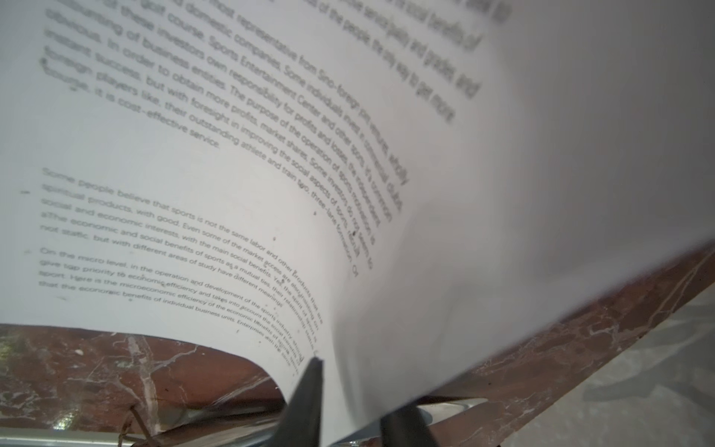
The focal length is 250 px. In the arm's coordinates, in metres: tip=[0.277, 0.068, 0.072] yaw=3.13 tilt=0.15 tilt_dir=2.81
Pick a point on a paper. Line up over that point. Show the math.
Paper: at (353, 182)
Spot straight below the gripper: (330, 263)
Error right in the image ≈ 0.011 m
Error up in the image ≈ 0.049 m
Image right, in the arm's axes = (cos(yaw), sin(yaw)) = (cos(3.13), sin(3.13)) = (-1.000, 0.012)
Image up, in the arm's axes = (-sin(yaw), cos(yaw)) = (-0.012, -1.000)
Move = error right × image right + error up × image up = 0.011 × (-1.000, 0.012) + 0.049 × (-0.012, -1.000) = (-0.012, -0.049) m
New position = tip + move = (0.277, 0.068) + (-0.012, -0.049) = (0.265, 0.019) m
Length of the move = √((-0.012)² + (-0.049)²) = 0.050 m
Lined up already (within 0.02 m)? 0.050 ≥ 0.02, so no
